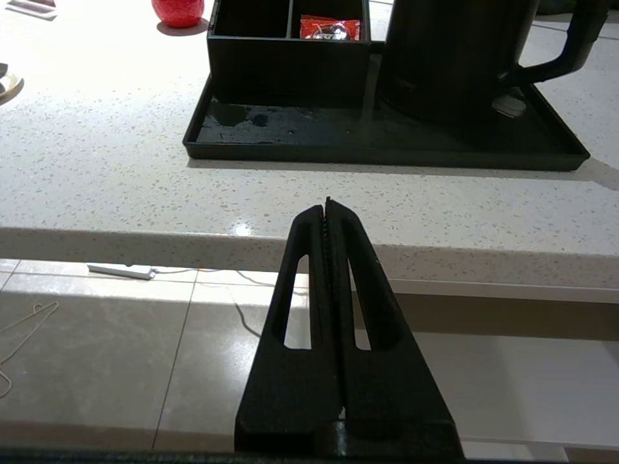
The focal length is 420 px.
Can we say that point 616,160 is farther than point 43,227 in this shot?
Yes

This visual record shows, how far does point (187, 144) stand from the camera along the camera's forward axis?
0.34 m

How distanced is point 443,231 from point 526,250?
0.06 meters

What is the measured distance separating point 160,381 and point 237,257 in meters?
0.85

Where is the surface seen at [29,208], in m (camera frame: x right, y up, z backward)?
(-0.215, 0.018, -0.304)

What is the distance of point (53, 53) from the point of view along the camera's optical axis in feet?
1.56

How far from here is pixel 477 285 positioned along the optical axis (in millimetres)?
323

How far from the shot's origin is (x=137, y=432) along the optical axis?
94.5 centimetres

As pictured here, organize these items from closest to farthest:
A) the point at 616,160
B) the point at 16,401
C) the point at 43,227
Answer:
1. the point at 43,227
2. the point at 616,160
3. the point at 16,401

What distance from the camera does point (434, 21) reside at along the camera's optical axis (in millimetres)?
364

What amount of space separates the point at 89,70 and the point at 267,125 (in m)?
0.23

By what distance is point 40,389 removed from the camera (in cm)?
98.5

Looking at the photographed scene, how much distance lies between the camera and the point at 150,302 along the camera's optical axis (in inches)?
46.36

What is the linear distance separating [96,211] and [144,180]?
0.149 ft

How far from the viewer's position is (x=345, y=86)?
0.42 metres

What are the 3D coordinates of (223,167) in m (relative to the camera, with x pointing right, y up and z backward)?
(-0.073, 0.054, -0.345)

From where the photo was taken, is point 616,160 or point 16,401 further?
point 16,401

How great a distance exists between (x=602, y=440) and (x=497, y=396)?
122 mm

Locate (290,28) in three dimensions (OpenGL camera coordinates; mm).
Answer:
(-20, 197, -399)

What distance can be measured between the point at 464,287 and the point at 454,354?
0.30 meters

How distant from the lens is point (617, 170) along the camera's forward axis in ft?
1.20

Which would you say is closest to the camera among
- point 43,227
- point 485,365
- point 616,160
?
point 43,227

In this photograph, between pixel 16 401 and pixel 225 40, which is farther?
pixel 16 401
